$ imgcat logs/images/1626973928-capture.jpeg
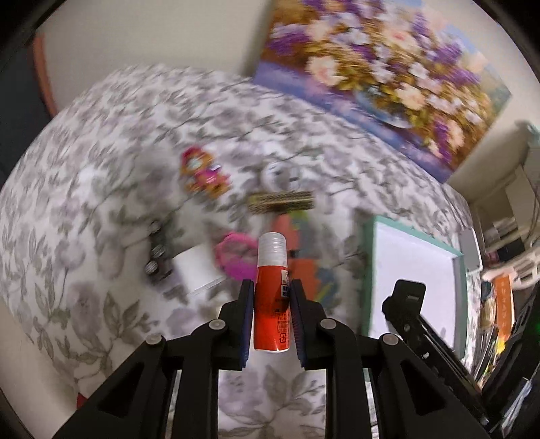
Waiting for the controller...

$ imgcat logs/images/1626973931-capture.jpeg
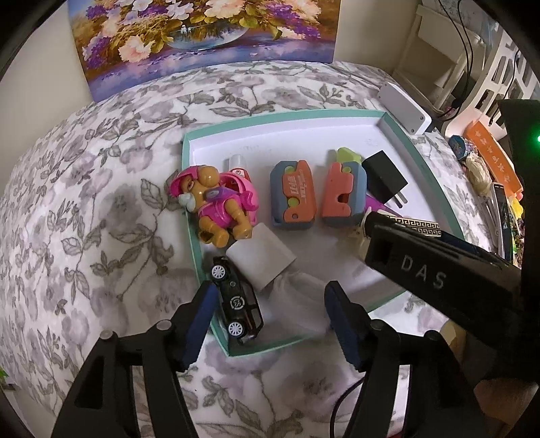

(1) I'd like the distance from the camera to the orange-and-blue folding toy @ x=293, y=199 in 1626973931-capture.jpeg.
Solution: The camera is 18.6 cm from the orange-and-blue folding toy @ x=293, y=199 in 1626973931-capture.jpeg.
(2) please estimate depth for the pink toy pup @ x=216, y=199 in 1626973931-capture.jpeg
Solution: Estimated at 13.8 cm.
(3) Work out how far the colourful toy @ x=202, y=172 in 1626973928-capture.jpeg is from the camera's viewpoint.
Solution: It's about 25.0 cm away.
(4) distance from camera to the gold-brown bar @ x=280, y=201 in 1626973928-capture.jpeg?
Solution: 25.0 cm or so.
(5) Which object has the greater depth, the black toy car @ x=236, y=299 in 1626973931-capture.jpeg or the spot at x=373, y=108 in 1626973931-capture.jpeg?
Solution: My answer is the spot at x=373, y=108 in 1626973931-capture.jpeg.
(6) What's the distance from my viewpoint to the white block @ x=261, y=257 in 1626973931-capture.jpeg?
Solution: About 15.8 cm from the camera.
